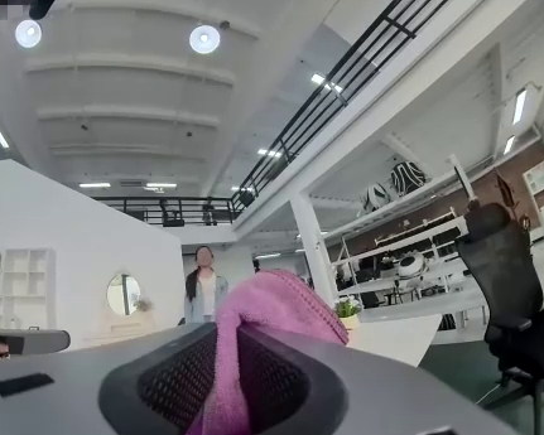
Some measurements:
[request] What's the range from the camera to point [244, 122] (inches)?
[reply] I'd say 188.1 in.
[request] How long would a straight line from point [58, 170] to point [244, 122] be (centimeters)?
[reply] The distance is about 733.0 cm.
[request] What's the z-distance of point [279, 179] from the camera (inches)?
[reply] It's about 132.7 in away.
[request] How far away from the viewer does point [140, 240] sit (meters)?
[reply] Its depth is about 2.413 m.
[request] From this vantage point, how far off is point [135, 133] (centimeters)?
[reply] 485.0 cm or so.
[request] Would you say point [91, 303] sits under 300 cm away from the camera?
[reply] Yes.
